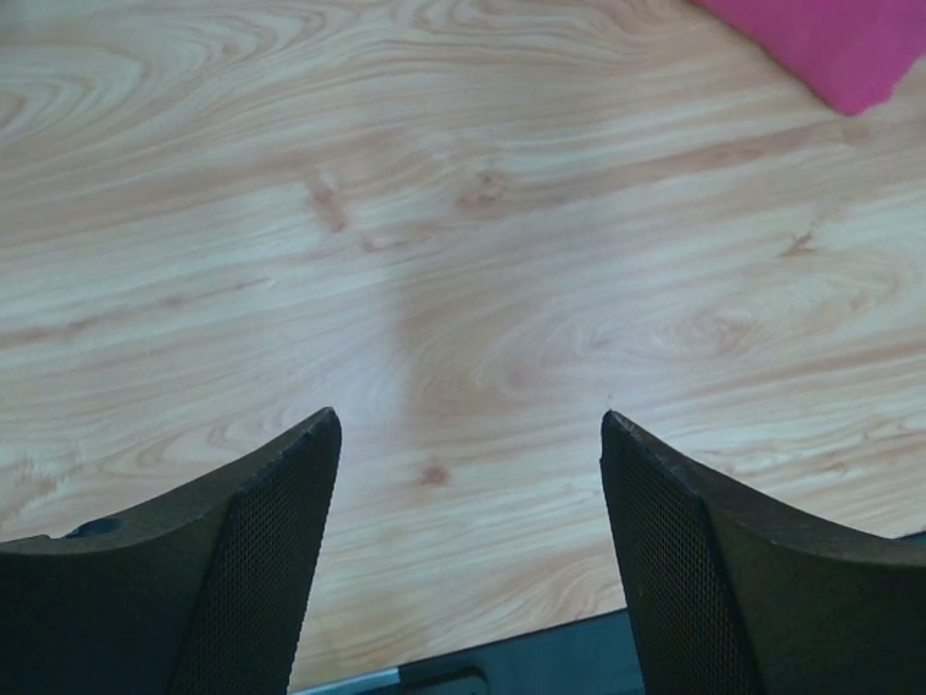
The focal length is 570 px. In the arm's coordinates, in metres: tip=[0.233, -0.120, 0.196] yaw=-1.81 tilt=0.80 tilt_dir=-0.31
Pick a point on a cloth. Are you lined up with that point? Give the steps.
Cloth: pixel (850, 49)
Going straight down, the gripper lands at: (448, 366)
Offset right in the picture: about 0.233 m
Offset up in the picture: about 0.188 m
Picture right, in the arm's axes = (cos(yaw), sin(yaw)) = (cos(-1.81), sin(-1.81)) = (-0.237, -0.972)
Picture up, in the arm's axes = (-sin(yaw), cos(yaw)) = (0.972, -0.237)
Move = offset right * picture right + offset up * picture up = 0.233 * (-0.237, -0.972) + 0.188 * (0.972, -0.237) = (0.128, -0.271) m
Goal = tip + move = (0.233, -0.120) + (0.128, -0.271) = (0.361, -0.391) m
Length of the move = sqrt(0.128^2 + (-0.271)^2) = 0.300 m
Lined up (within 0.02 m)? 0.300 >= 0.02, so no
